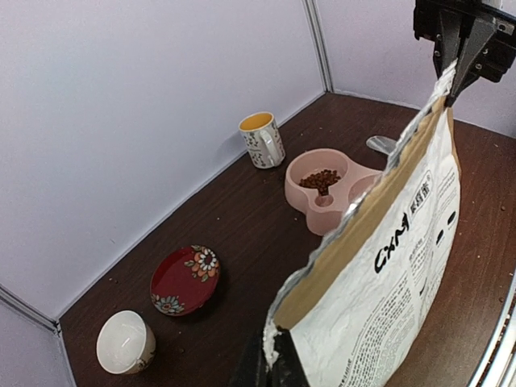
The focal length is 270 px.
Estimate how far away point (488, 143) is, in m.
0.511
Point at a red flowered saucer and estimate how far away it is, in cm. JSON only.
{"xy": [185, 280], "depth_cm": 49.8}
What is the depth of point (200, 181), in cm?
74.5
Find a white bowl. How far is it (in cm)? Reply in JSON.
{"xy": [126, 342], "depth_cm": 40.6}
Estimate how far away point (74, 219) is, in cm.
52.6
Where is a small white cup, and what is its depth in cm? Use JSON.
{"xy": [266, 151], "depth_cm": 62.9}
